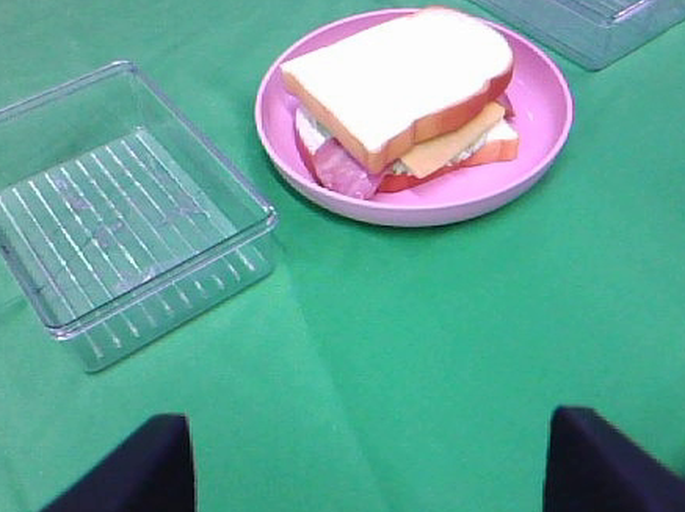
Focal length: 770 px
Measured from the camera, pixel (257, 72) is 598 millimeters away.
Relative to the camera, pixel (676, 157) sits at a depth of 512 millimeters.
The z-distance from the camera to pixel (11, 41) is 643 millimeters.
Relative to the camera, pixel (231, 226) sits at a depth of 490 millimeters.
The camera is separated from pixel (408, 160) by 484 millimeters.
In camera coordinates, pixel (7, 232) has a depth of 499 millimeters.
